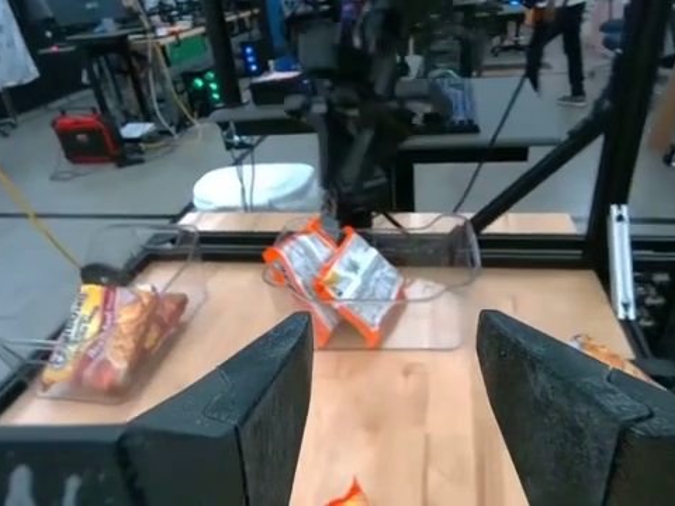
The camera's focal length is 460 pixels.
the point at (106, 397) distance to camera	535 millimetres
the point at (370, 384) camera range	516 millimetres
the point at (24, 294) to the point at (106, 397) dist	2303 millimetres
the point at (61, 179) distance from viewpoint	3796 millimetres
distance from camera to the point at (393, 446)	444 millimetres
